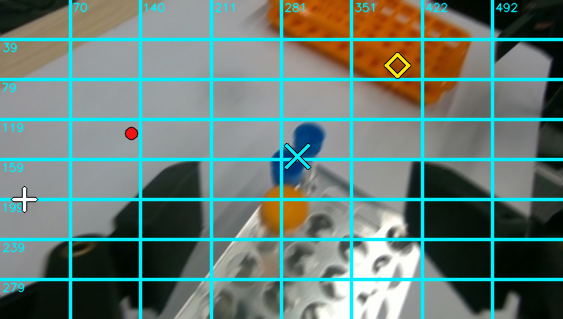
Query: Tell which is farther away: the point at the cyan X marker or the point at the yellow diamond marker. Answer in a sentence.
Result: The point at the yellow diamond marker is the farther one.
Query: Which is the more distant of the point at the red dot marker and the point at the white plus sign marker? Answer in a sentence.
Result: The point at the red dot marker lies farther out.
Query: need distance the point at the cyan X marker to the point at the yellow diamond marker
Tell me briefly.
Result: Estimated: 0.250 meters.
